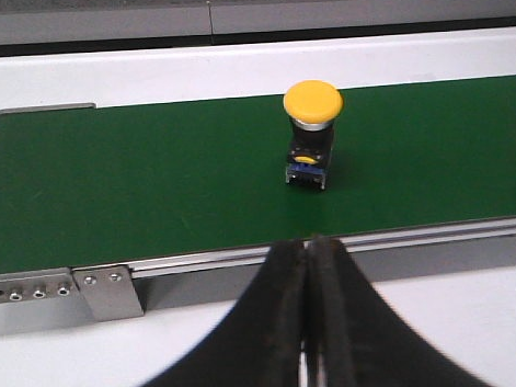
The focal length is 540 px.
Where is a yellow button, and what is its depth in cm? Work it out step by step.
Pixel: (312, 100)
Endpoints: (284, 101), (342, 101)
Span in the image = 342 - 284 = 58 px
True span ≈ 3.6 cm
Depth = focal length × true span / span in the image = 540 × 3.6 / 58 = 33.5 cm
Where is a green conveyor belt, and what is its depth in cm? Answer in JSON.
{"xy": [115, 184], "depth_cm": 38.5}
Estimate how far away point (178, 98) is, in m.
0.546
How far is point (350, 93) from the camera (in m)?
0.459
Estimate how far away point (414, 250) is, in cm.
43.9
